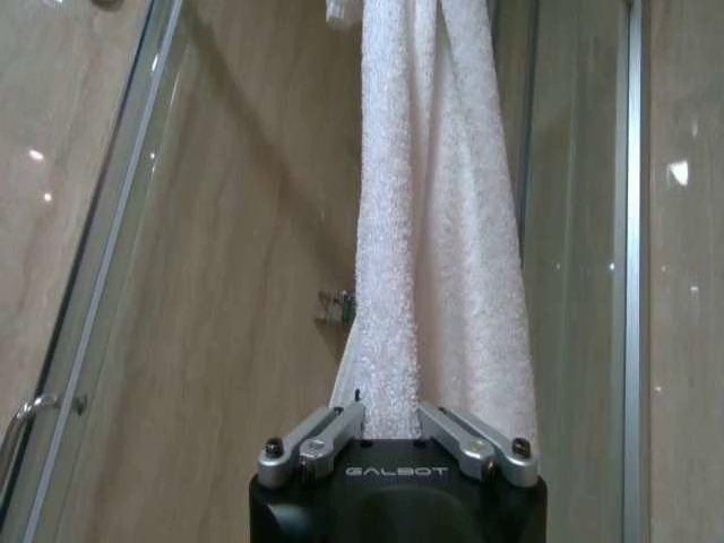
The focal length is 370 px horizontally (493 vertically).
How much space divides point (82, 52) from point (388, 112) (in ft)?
3.54

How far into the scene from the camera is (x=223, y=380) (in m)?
1.02

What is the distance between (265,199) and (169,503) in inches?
27.07

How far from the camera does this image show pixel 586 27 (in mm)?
855

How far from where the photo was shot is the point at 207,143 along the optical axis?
1.08m

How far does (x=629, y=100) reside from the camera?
2.601 ft

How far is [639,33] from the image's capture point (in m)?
0.82

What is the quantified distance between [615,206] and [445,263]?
728 millimetres

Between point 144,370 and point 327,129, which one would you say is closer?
point 144,370

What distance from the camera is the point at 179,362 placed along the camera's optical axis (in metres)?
0.98

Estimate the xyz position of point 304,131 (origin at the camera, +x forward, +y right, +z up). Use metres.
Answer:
(1.266, -0.211, 0.374)

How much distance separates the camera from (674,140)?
2.437 feet

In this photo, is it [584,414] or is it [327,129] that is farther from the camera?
[327,129]

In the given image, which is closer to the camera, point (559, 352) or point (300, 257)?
point (559, 352)

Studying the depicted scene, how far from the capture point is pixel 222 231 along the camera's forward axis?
3.560ft

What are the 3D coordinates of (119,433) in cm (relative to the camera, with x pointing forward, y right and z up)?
(88.9, -60.2, -28.8)

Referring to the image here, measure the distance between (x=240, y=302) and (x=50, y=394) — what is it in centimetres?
59.7

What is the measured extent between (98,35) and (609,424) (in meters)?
1.35

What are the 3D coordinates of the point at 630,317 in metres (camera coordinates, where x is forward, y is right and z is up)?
(0.716, 0.518, -0.060)

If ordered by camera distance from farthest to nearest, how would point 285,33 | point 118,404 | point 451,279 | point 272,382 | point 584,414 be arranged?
point 285,33, point 272,382, point 118,404, point 584,414, point 451,279

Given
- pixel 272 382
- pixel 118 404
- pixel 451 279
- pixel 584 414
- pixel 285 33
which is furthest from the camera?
pixel 285 33

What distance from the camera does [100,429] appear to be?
34.28 inches

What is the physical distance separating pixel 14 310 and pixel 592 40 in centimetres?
140.0
